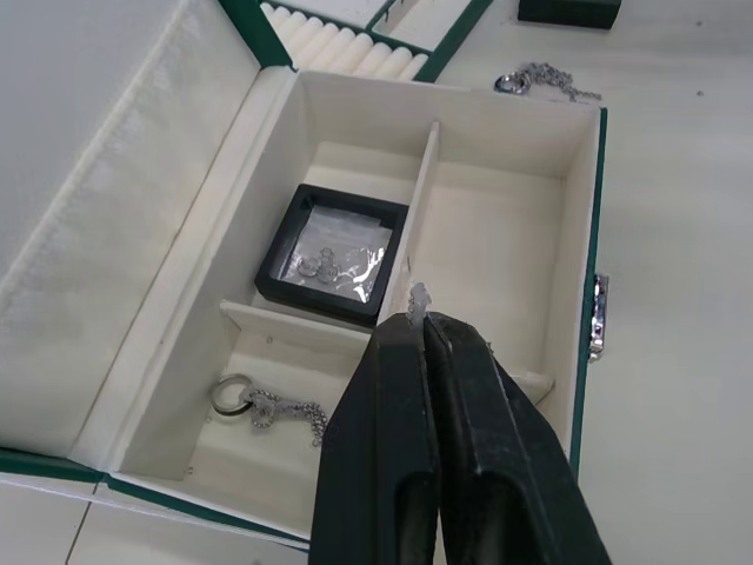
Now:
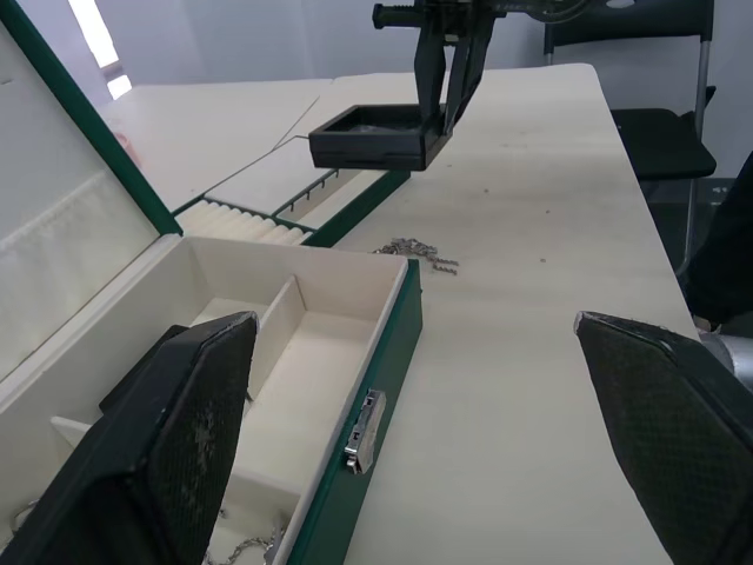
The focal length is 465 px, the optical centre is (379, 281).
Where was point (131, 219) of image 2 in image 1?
[233, 49]
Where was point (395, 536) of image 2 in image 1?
[589, 399]
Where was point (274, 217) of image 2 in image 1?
[370, 31]
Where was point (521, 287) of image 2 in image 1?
[678, 131]
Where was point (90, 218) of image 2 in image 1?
[195, 53]
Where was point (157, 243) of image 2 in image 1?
[261, 78]
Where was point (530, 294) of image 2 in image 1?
[689, 141]
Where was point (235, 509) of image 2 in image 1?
hidden
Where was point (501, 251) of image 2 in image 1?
[649, 82]
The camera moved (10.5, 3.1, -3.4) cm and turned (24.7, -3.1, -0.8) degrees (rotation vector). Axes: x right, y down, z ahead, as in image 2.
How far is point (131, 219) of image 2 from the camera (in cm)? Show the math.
Match in image 1: (233, 49)
Lens distortion: small
With the camera's turn undone = (233, 49) rotated by (-24.7, 3.1, 0.8) degrees = (276, 266)
Shift in x = 276 - 131 = 145 px
Pixels from centre = 276 - 379 = -103 px
Depth = (focal length * move right - pixels from centre * move ahead) / shift = (465 * 10.5 - (-103) * (-3.4)) / 145 = (4882.5 - 350.2) / 145 = 4532.3 / 145 = 31.3 cm
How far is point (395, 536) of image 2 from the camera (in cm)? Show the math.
Match in image 1: (589, 399)
Lens distortion: small
With the camera's turn undone = (589, 399) rotated by (-24.7, 3.1, 0.8) degrees = (675, 670)
Shift in x = 675 - 395 = 280 px
Pixels from centre = 675 - 379 = 296 px
Depth = (focal length * move right - pixels from centre * move ahead) / shift = (465 * 10.5 - 296 * (-3.4)) / 280 = (4882.5 - (-1006.4)) / 280 = 5888.9 / 280 = 21.0 cm
